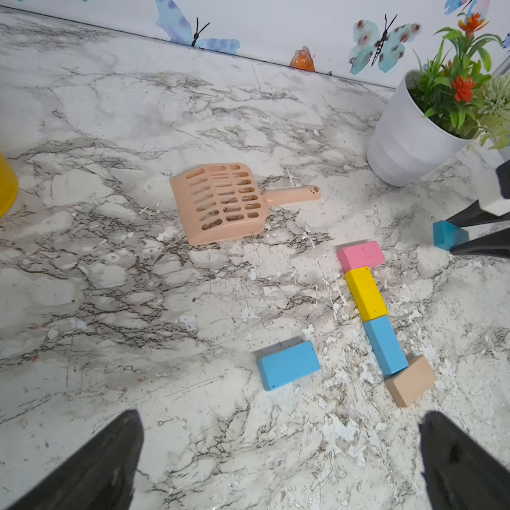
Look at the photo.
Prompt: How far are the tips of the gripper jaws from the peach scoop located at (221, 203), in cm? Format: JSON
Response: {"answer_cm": 25}

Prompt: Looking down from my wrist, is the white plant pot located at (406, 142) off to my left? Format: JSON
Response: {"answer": false}

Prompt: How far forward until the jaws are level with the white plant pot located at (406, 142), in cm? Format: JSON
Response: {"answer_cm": 37}

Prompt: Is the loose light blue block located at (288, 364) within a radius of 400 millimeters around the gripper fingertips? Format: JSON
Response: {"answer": true}

